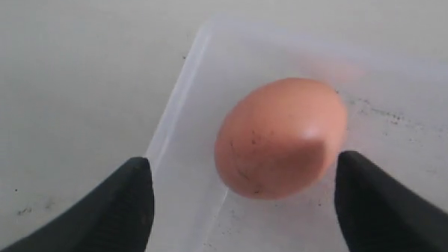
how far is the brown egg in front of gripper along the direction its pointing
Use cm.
2.0 centimetres

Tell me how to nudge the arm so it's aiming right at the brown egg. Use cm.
right: 1.4 centimetres; up: 0.5 centimetres

